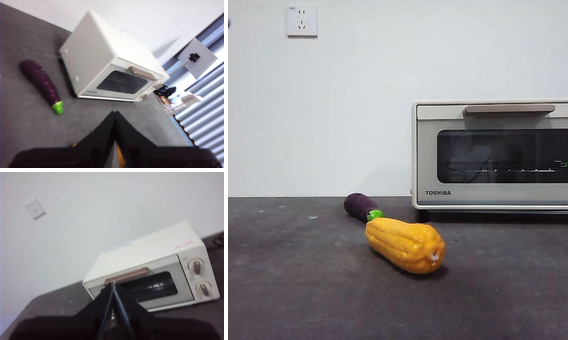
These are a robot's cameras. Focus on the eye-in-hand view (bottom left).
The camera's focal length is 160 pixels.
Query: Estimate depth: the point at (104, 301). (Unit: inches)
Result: It's about 3.7 in away.
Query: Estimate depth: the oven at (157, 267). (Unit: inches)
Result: It's about 16.6 in away.
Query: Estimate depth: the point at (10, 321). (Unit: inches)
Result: It's about 49.4 in away.
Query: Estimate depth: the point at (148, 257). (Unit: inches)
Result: It's about 17.3 in away.
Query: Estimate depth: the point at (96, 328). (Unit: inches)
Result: It's about 2.4 in away.
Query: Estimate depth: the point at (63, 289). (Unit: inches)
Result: It's about 40.6 in away.
